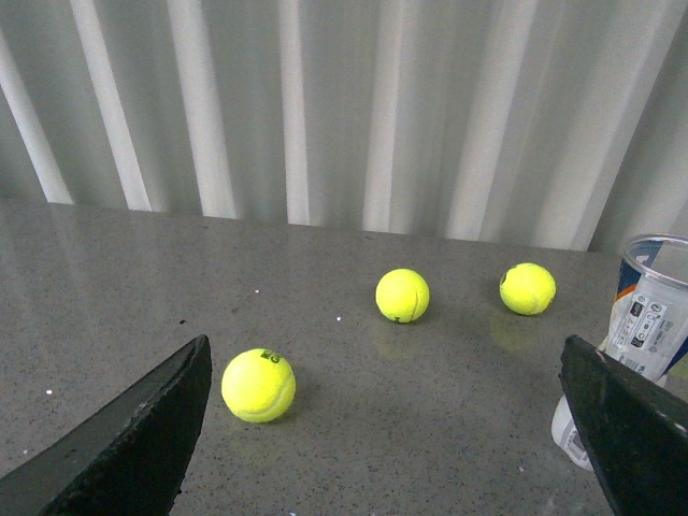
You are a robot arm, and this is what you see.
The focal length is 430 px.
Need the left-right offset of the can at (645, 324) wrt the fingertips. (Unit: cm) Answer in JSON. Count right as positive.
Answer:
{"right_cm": 19.9}
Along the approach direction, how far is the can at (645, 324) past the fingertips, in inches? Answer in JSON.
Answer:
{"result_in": 6.1}
